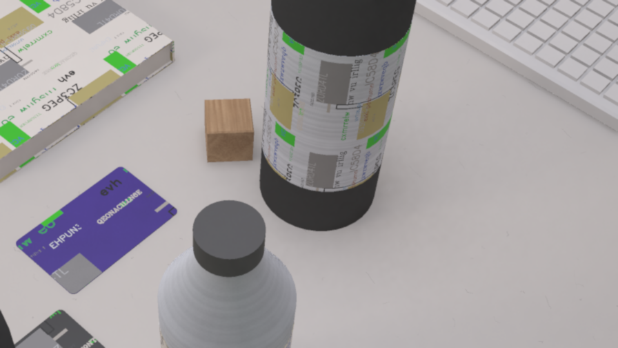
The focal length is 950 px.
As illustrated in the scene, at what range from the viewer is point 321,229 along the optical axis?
0.599 metres

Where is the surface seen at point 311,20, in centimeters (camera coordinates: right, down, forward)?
(0.1, -7.6, 47.3)

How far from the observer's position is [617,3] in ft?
2.439

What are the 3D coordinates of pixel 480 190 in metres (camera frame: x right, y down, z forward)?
(0.114, 0.011, 0.632)

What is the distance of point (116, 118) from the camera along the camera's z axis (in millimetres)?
647

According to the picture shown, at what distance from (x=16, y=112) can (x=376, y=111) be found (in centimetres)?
24.2

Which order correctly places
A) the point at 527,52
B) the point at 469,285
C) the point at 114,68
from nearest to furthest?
the point at 469,285, the point at 114,68, the point at 527,52

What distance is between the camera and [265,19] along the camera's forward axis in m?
0.724

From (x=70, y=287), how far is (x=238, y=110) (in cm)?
15.6

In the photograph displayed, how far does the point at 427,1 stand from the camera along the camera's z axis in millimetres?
731

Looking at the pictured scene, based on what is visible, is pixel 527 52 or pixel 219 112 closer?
pixel 219 112

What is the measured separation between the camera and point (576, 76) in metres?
0.686

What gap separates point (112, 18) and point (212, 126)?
132 millimetres

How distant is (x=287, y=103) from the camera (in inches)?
20.71

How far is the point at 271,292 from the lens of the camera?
16.19 inches

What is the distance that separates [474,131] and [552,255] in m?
0.110

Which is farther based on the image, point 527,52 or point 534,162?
point 527,52

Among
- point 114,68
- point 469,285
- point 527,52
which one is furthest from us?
point 527,52

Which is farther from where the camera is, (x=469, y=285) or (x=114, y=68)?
(x=114, y=68)

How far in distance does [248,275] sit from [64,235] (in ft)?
0.724

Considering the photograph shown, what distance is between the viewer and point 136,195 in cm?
60.6

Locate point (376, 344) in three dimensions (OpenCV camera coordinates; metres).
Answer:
(0.039, 0.098, 0.552)

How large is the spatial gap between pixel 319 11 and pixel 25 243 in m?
0.240
